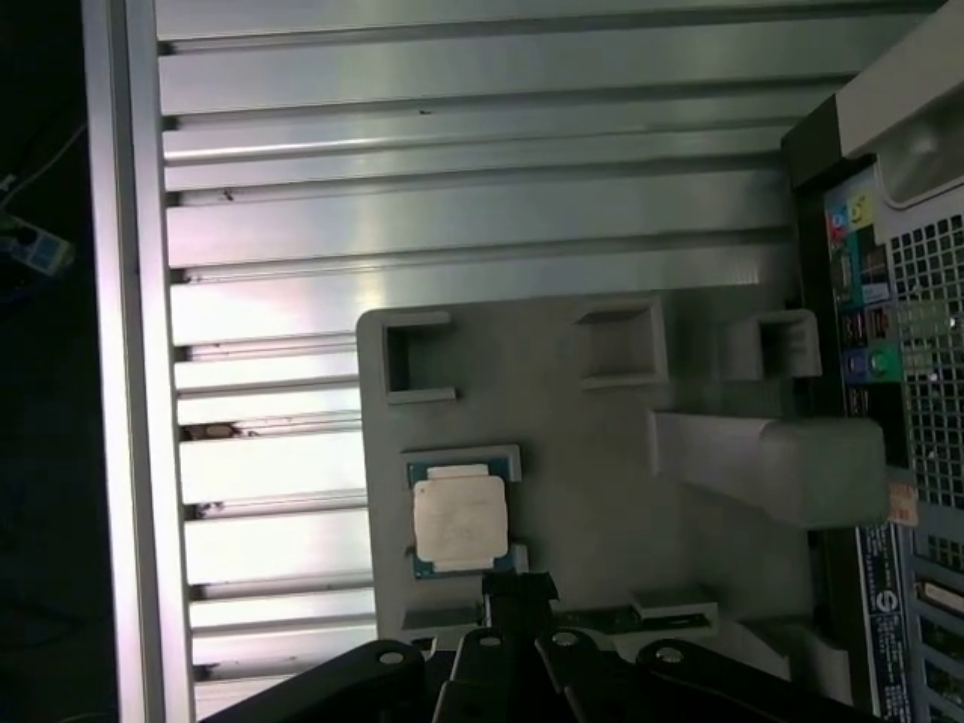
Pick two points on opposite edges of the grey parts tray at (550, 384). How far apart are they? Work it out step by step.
Actual size ≈ 15.5 cm
Edges: (572, 297), (593, 609)
Size in pixels = √((593 - 572)² + (609 - 297)²) = 313 px
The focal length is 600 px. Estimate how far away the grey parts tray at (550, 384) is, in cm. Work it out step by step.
Distance = focal length · actual size / size in pixels = 600 · 15.5 / 313 = 29.7 cm
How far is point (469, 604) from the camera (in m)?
0.290
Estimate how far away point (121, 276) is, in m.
0.299
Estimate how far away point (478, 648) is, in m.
0.106
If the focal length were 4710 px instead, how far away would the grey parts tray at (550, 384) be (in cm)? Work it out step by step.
Distance = focal length · actual size / size in pixels = 4710 · 15.5 / 313 = 233.2 cm
